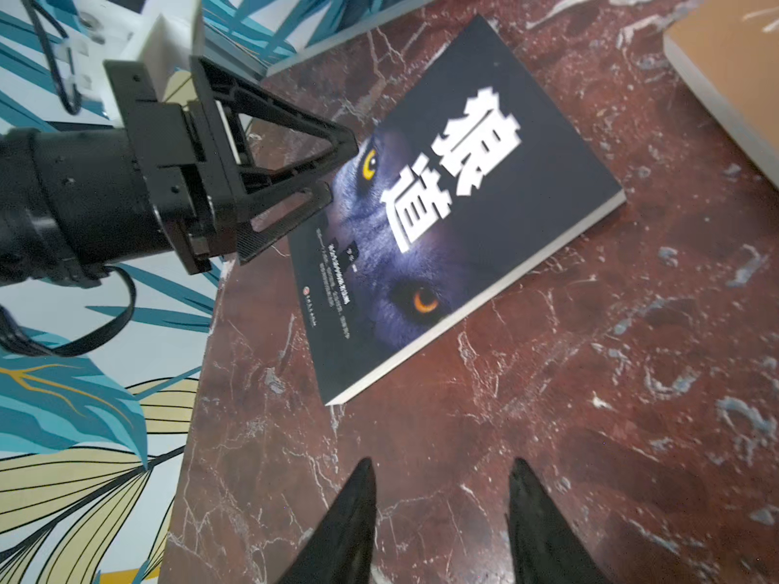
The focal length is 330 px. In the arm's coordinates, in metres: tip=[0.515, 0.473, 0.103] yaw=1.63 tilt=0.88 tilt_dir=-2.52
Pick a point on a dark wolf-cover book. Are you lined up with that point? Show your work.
Dark wolf-cover book: pixel (450, 212)
Spot straight below the gripper: (530, 434)
Gap right in the image ≈ -0.034 m
Gap up in the image ≈ 0.110 m
Image right, in the arm's axes = (cos(yaw), sin(yaw)) = (cos(1.63), sin(1.63)) = (-0.059, 0.998)
Image up, in the arm's axes = (-sin(yaw), cos(yaw)) = (-0.998, -0.059)
Move = gap right · image right + gap up · image up = -0.034 · (-0.059, 0.998) + 0.110 · (-0.998, -0.059) = (-0.108, -0.040) m
Target = tip + move = (0.515, 0.473) + (-0.108, -0.040) = (0.407, 0.433) m
Distance to move = √((-0.108)² + (-0.040)²) = 0.115 m
Lined up (within 0.02 m)? 0.115 ≥ 0.02, so no
